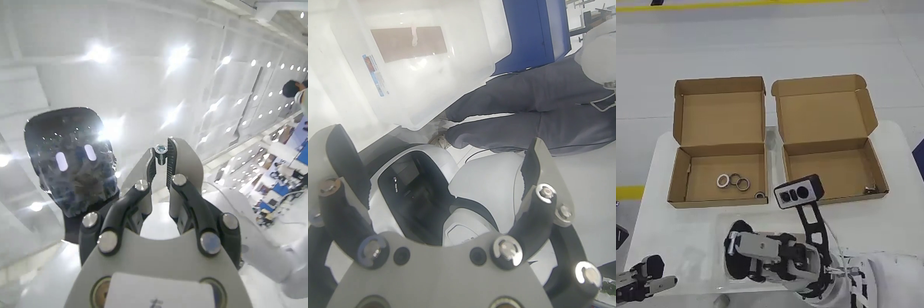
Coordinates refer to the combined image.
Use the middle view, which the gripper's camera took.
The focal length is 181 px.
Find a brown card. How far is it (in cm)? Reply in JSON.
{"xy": [408, 43], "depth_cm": 36.9}
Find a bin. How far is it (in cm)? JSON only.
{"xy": [360, 57], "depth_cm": 24.8}
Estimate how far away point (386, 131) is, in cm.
32.6
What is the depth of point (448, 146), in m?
1.281
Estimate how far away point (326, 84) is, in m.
0.258
